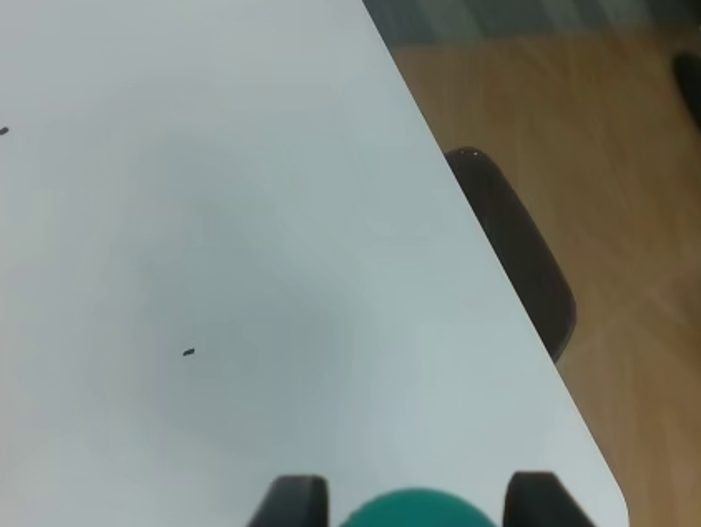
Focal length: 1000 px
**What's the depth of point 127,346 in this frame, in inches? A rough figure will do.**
Roughly 17 in

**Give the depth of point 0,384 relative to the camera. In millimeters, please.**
Roughly 378 mm

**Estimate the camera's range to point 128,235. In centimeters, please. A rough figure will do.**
Roughly 45 cm

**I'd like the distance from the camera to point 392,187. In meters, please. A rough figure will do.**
Roughly 0.60 m

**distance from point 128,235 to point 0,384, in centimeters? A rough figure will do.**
Roughly 10 cm

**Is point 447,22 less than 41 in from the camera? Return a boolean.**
False

